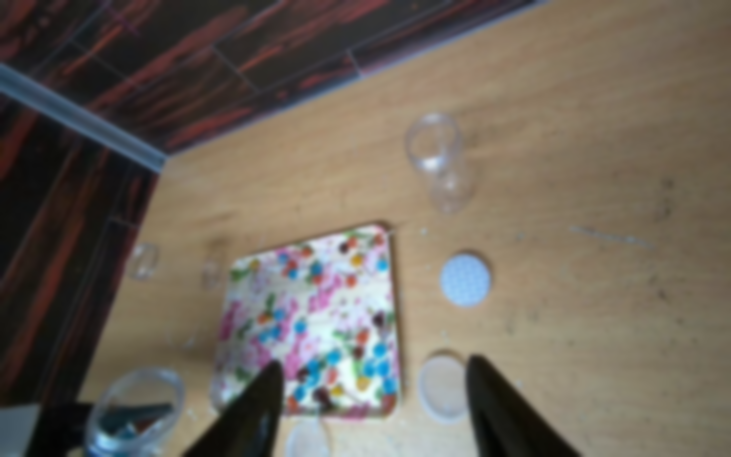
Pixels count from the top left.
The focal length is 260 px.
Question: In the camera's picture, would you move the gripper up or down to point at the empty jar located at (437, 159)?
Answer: up

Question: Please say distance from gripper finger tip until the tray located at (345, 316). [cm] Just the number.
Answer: 25.2

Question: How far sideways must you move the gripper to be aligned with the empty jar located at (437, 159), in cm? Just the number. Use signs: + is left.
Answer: -5.8

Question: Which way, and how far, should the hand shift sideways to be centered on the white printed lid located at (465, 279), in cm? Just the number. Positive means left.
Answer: -10.3

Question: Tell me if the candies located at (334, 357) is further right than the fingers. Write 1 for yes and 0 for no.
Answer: 0

